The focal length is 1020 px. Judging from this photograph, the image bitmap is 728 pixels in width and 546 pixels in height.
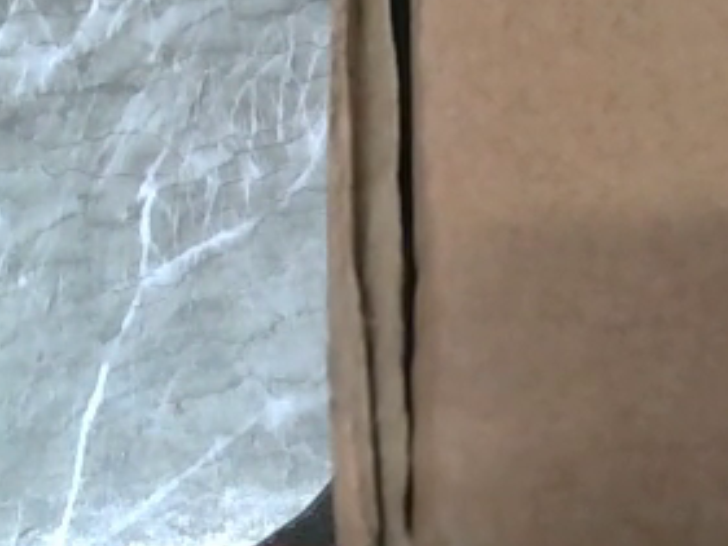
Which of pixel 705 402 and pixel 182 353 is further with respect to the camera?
pixel 182 353

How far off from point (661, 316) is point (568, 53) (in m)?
0.021

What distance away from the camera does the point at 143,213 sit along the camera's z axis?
25.2cm

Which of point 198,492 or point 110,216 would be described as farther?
point 110,216

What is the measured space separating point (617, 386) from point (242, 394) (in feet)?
0.572

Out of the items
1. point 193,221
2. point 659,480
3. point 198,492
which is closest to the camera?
point 659,480

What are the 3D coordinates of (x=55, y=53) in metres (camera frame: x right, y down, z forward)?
(-0.077, -0.055, 0.268)

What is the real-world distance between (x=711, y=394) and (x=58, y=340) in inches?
7.85

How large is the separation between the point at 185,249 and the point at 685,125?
188 mm

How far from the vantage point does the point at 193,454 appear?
0.231m

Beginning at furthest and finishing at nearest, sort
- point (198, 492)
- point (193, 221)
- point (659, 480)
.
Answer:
point (193, 221) > point (198, 492) > point (659, 480)

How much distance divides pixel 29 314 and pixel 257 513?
0.072 meters

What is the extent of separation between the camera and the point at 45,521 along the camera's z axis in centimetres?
22.8

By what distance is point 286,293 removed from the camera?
9.56 inches

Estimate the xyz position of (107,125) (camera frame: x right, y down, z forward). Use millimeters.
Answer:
(-63, -36, 260)

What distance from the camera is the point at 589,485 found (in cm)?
6.7

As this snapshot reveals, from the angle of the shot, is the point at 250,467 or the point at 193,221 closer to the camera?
the point at 250,467

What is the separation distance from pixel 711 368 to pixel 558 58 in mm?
25

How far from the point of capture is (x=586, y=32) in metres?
0.075

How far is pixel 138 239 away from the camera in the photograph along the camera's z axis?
0.250 m

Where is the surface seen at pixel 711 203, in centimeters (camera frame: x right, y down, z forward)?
(2.5, -0.5, 7.0)

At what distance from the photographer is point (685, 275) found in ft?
0.226

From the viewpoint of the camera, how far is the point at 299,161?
254 millimetres
